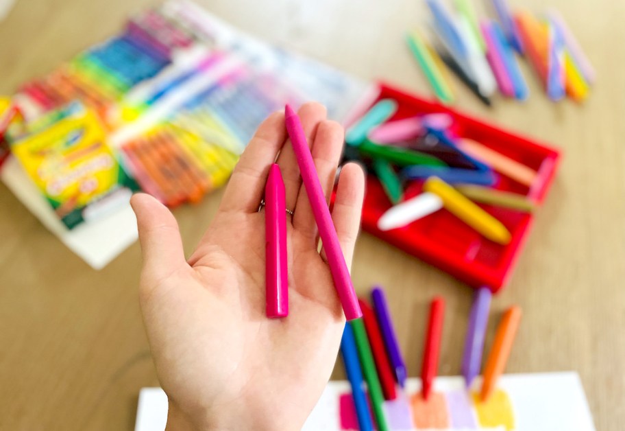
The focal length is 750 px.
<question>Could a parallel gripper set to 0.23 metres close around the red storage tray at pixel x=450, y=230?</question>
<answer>yes</answer>
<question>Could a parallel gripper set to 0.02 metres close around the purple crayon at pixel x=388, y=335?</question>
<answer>yes</answer>
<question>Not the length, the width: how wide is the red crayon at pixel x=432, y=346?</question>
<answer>0.010 metres</answer>
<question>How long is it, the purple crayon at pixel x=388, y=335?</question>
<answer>0.078 metres</answer>
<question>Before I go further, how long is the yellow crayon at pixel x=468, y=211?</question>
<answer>0.088 metres</answer>
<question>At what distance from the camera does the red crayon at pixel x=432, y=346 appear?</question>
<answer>0.564 metres</answer>
